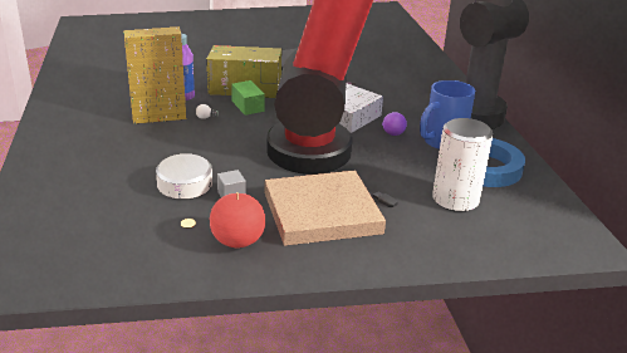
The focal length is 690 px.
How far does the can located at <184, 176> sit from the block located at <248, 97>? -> 0.28 meters or so.
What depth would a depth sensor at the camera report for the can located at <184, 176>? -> About 1.00 meters.
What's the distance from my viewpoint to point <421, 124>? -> Its depth is about 1.13 meters.
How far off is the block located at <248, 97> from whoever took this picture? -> It's roughly 1.24 meters from the lens.
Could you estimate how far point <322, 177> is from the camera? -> Its depth is about 1.04 meters.
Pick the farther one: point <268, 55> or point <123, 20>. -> My answer is point <123, 20>.
